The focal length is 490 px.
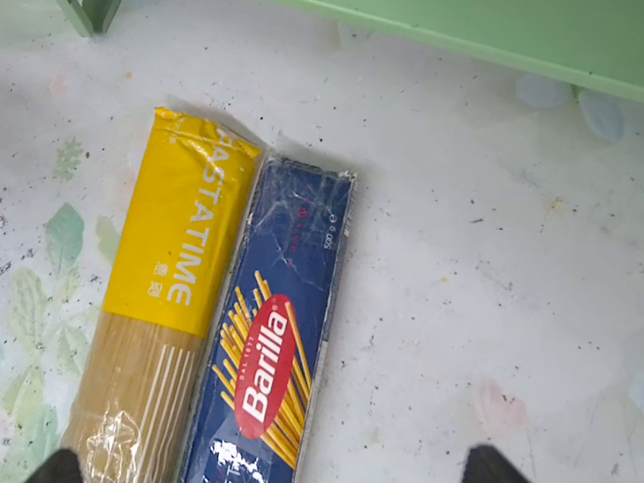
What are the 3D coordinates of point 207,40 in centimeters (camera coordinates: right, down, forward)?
(-10.1, -16.2, 40.0)

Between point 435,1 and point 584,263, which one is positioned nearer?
point 435,1

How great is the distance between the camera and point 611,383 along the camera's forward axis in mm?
365

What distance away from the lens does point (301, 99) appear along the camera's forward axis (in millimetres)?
394

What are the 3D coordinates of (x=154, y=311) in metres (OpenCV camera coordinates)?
(-0.112, 0.043, 0.318)

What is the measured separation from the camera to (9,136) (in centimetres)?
37.2

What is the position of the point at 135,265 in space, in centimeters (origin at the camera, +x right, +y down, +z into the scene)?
(-13.0, 1.5, 32.6)

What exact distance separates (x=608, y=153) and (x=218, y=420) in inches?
13.64

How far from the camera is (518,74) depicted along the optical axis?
41.1 centimetres

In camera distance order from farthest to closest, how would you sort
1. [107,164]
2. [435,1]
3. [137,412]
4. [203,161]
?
[107,164] > [203,161] > [137,412] > [435,1]

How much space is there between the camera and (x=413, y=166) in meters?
0.388

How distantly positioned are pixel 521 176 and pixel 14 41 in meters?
0.439

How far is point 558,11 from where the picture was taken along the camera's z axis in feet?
0.910

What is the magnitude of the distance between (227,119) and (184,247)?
0.372 feet

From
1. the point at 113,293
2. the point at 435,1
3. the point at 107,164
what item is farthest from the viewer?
the point at 107,164

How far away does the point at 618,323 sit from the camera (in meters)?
0.375

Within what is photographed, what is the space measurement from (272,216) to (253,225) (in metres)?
0.015

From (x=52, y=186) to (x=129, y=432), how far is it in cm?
19.0

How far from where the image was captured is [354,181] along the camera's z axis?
0.350 m

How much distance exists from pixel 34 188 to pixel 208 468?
238 millimetres

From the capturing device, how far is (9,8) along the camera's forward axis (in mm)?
395

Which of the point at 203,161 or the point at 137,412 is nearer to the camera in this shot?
the point at 137,412

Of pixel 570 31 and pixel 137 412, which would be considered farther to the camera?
pixel 137 412
